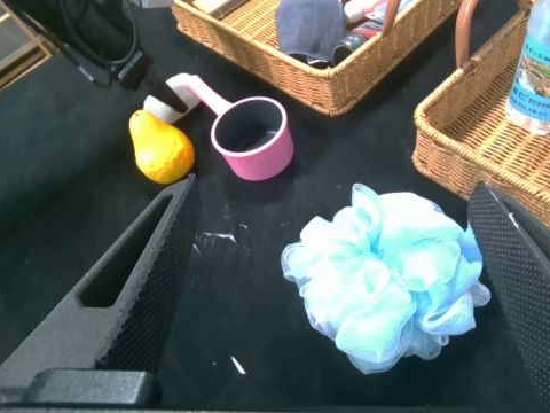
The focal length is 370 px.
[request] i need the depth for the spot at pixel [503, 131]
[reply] Roughly 38 cm
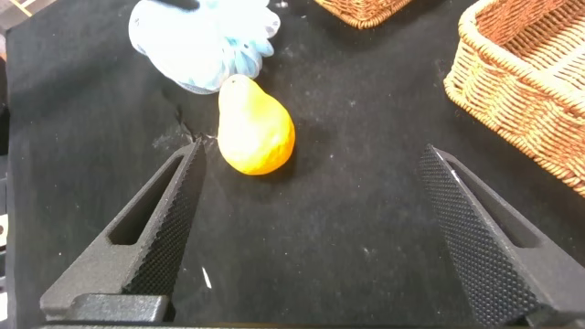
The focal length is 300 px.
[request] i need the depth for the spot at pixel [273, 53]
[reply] Roughly 36 cm
